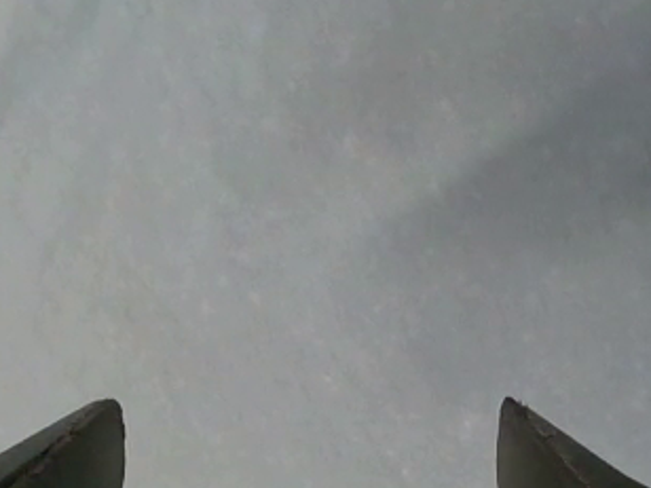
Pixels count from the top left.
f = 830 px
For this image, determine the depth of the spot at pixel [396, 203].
about 20.9 cm
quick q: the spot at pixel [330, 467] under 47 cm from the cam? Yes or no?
yes
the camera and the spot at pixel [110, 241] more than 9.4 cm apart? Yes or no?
yes
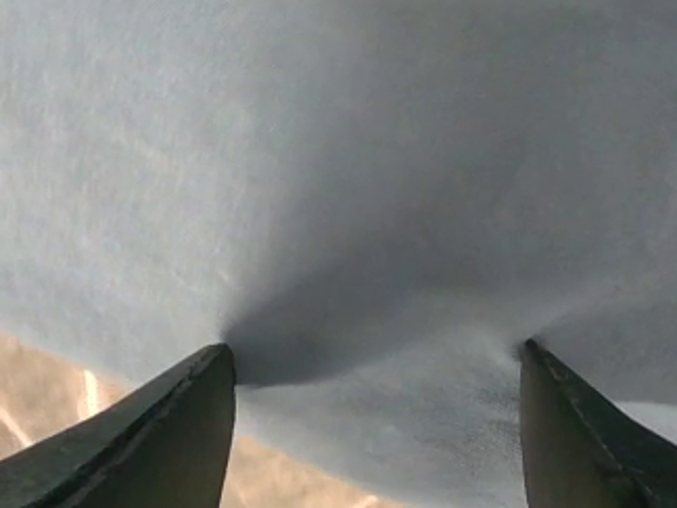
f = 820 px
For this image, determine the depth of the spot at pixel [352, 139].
about 12.9 cm
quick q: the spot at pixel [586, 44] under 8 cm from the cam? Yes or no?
no
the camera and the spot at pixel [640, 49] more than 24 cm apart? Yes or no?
no
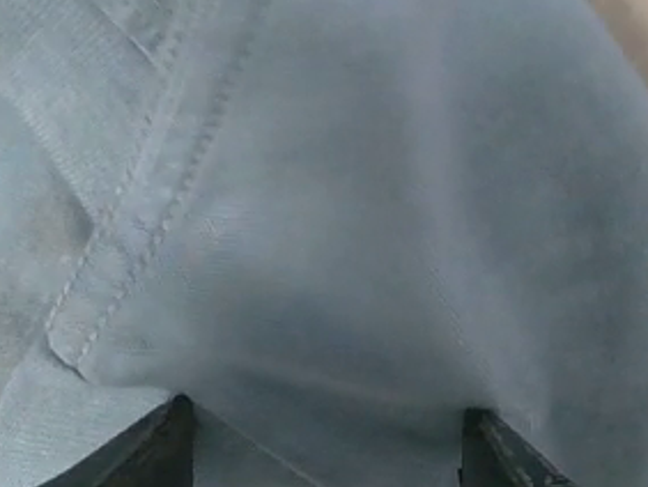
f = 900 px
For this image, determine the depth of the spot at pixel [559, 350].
about 14.6 cm
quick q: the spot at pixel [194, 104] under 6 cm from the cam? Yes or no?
no
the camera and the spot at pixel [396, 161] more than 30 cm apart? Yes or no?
no
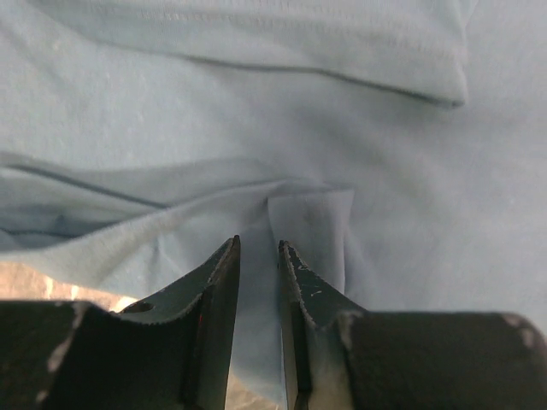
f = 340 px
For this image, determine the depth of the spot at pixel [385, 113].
about 16.1 cm
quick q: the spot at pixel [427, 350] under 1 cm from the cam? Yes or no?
no
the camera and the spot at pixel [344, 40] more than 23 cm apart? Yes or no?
no
